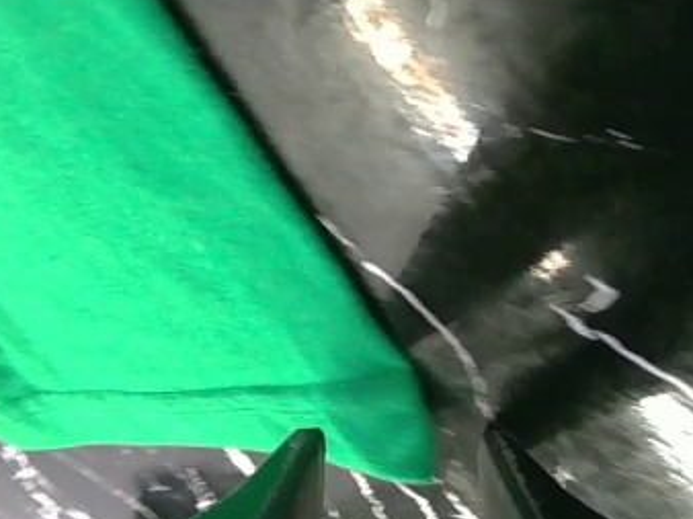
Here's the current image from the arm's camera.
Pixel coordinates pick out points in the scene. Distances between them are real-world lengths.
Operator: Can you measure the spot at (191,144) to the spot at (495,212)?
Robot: 2.0 inches
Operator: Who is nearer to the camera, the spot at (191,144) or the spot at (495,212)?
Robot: the spot at (495,212)
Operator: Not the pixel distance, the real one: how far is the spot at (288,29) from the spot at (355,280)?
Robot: 1.7 inches
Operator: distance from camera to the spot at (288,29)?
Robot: 4.2 inches
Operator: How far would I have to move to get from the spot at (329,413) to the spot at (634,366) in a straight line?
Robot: 2.7 inches
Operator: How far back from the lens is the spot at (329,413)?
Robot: 6.4 inches
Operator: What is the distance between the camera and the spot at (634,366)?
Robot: 4.5 inches
